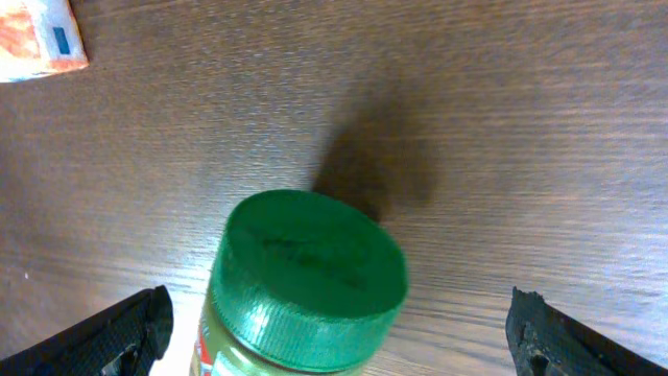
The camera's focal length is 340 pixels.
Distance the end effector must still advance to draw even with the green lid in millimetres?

5

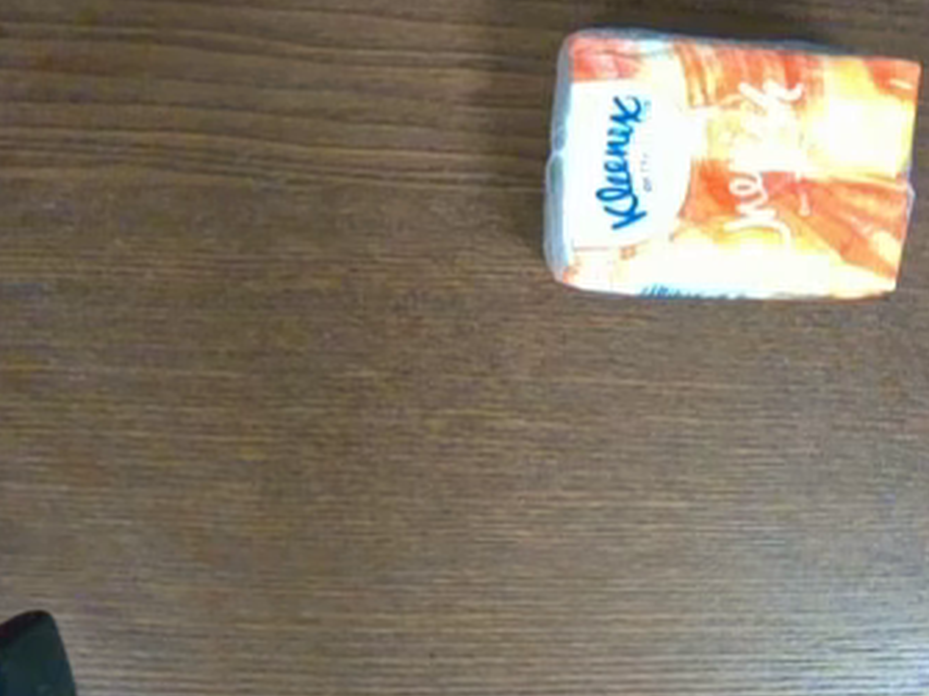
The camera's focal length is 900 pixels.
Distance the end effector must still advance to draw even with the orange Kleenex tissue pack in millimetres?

113

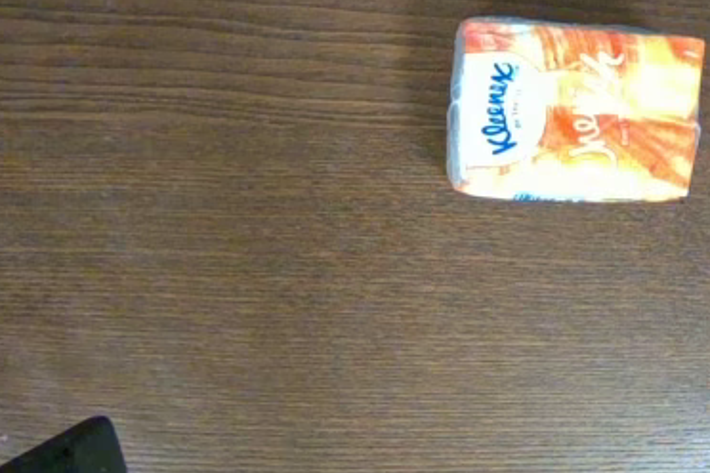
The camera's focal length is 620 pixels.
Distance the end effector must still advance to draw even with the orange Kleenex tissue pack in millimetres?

114

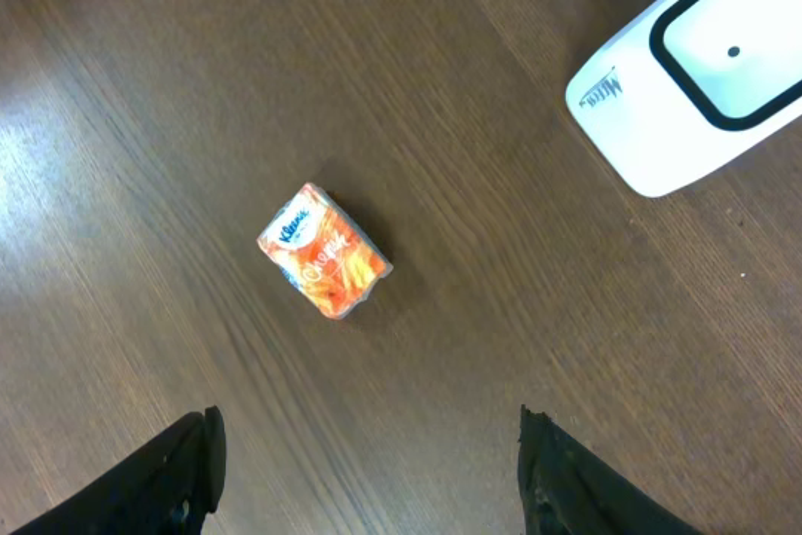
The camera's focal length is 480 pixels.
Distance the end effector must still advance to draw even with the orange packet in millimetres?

206

